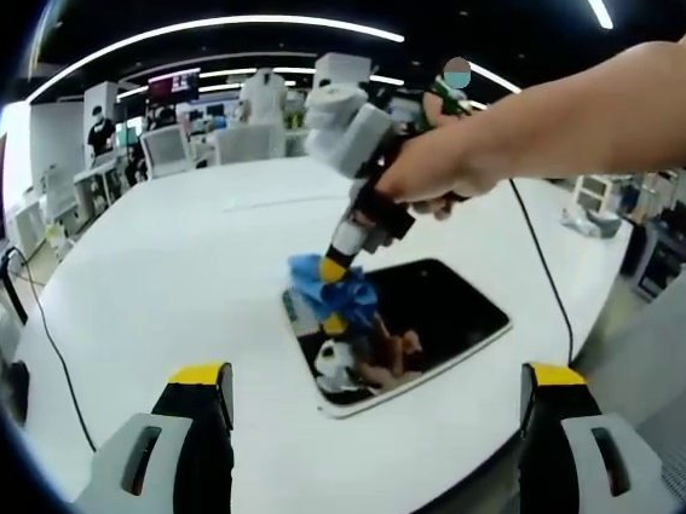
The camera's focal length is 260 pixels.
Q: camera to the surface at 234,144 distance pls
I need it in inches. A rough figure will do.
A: 69
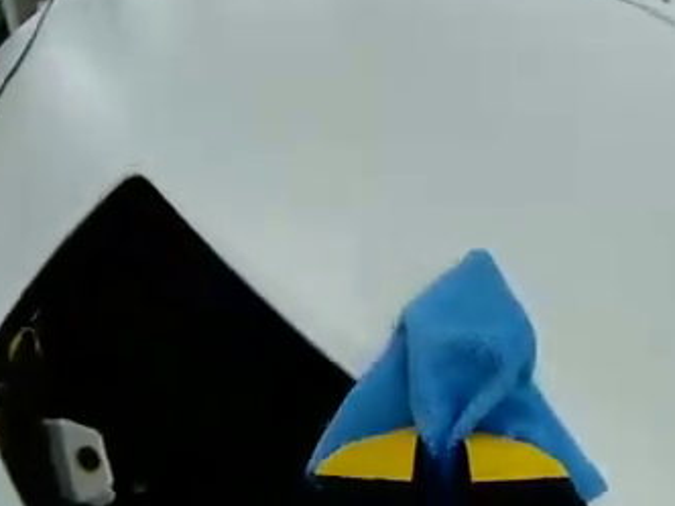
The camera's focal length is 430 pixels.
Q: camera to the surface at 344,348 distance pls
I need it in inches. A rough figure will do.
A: 6
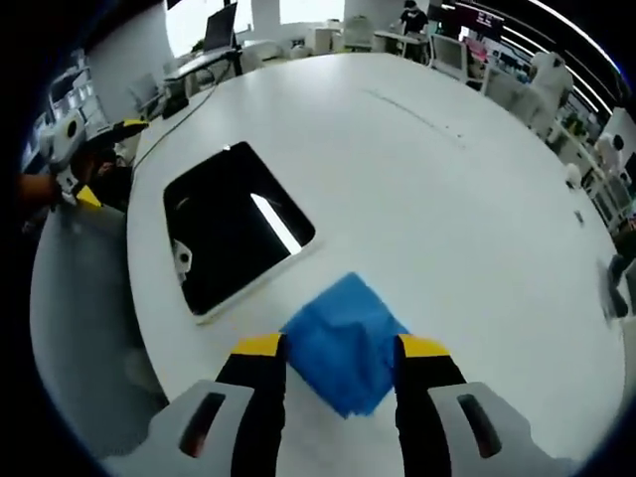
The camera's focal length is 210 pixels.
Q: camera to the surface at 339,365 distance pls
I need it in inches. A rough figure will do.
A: 6
